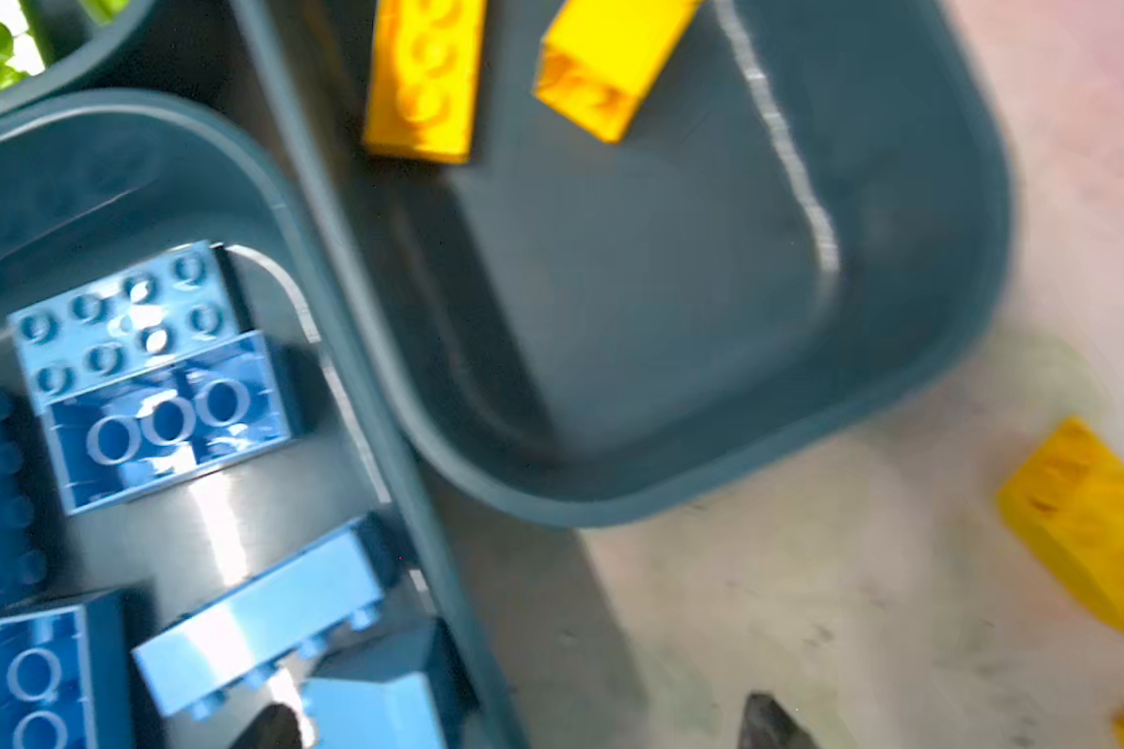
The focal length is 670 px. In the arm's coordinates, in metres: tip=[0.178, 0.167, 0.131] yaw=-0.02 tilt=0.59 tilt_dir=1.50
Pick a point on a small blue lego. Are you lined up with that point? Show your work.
Small blue lego: at (384, 739)
Where the gripper would land: (488, 630)
Offset right in the picture ≈ -0.025 m
Offset up in the picture ≈ -0.030 m
Picture right, in the arm's axes = (cos(yaw), sin(yaw)) = (cos(-0.02), sin(-0.02)) = (1.000, -0.020)
Picture up, in the arm's axes = (-sin(yaw), cos(yaw)) = (0.020, 1.000)
Move = offset right × picture right + offset up × picture up = -0.025 × (1.000, -0.020) + (-0.030) × (0.020, 1.000) = (-0.026, -0.029) m
Goal = tip + move = (0.178, 0.167) + (-0.026, -0.029) = (0.152, 0.138) m
Length of the move = √((-0.026)² + (-0.029)²) = 0.039 m
Lined up (within 0.02 m)? 0.039 ≥ 0.02, so no
